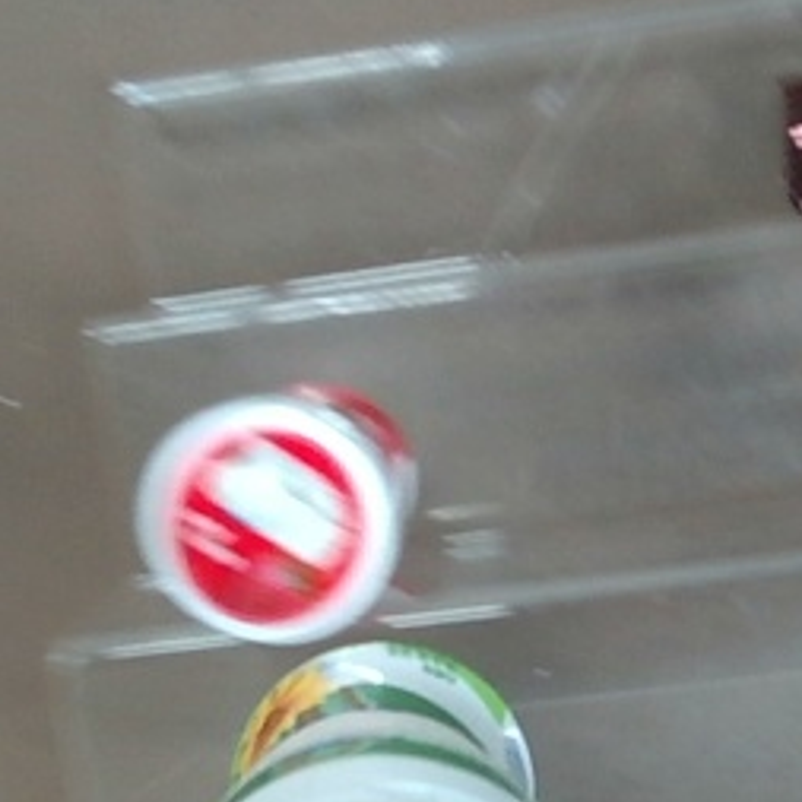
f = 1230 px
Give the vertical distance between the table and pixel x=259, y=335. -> 0.000 m
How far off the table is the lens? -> 0.440 m
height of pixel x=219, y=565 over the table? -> 0.173 m
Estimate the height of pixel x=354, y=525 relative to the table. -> 0.172 m
